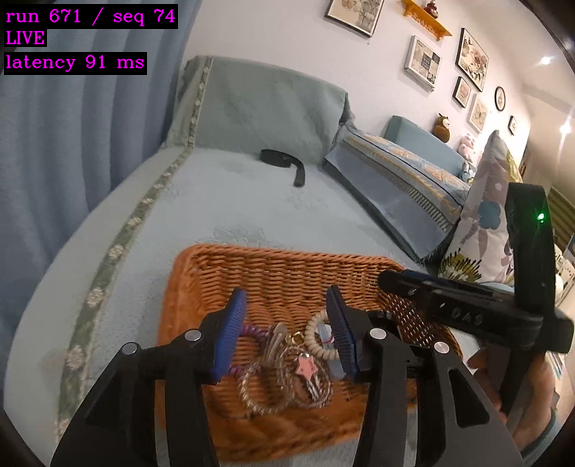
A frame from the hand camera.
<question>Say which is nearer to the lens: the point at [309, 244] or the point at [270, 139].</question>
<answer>the point at [309, 244]</answer>
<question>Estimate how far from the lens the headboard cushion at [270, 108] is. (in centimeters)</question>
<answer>roughly 86.4 cm</answer>
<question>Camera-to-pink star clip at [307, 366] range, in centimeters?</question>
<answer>roughly 16.9 cm</answer>
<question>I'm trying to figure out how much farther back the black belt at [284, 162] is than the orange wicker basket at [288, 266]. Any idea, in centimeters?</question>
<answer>roughly 62.6 cm</answer>
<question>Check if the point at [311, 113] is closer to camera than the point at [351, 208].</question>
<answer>no</answer>
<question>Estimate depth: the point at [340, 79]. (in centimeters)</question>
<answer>roughly 97.6 cm</answer>
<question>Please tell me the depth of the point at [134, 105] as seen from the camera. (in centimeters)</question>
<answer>roughly 45.1 cm</answer>
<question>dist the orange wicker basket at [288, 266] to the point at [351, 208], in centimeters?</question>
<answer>roughly 46.0 cm</answer>
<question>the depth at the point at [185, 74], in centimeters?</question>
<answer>roughly 74.3 cm</answer>
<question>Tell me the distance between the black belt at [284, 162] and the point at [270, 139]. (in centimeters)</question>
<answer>roughly 15.2 cm</answer>
